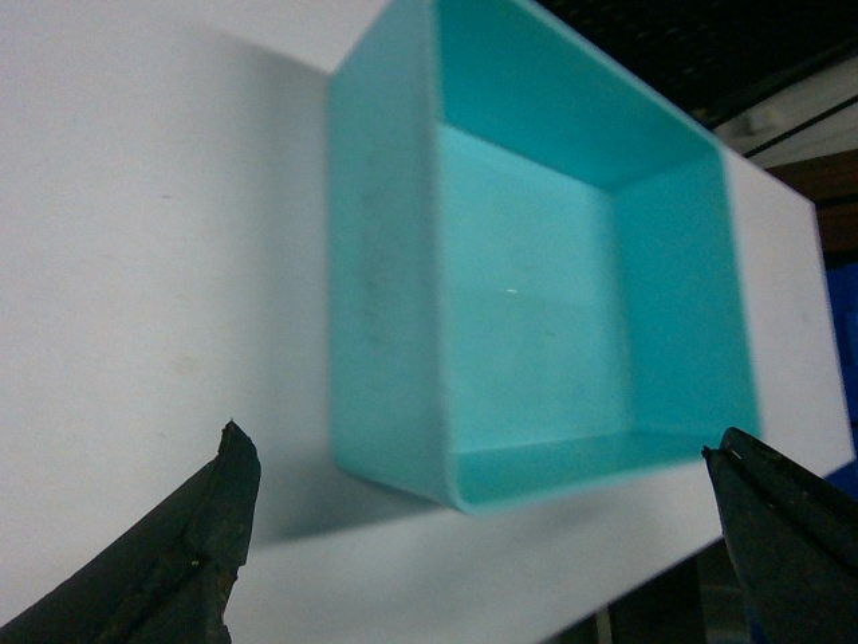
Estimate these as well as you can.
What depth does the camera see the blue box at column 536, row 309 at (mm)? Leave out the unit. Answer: 393
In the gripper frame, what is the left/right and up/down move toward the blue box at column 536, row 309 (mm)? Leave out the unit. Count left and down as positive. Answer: [-62, 114]
